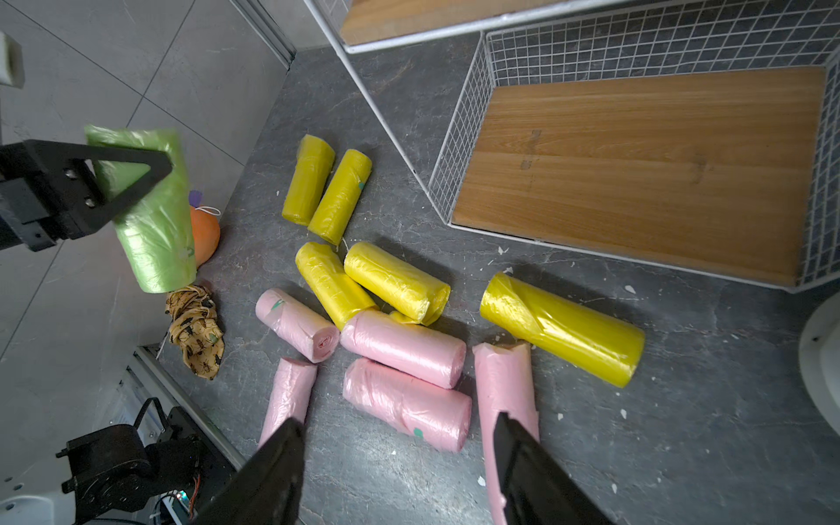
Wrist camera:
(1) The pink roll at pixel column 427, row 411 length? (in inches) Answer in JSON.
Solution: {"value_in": 5.4}
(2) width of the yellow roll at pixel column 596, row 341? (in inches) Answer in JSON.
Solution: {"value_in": 1.8}
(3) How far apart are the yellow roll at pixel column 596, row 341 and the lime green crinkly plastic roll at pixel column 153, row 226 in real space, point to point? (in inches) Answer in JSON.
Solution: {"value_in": 15.5}
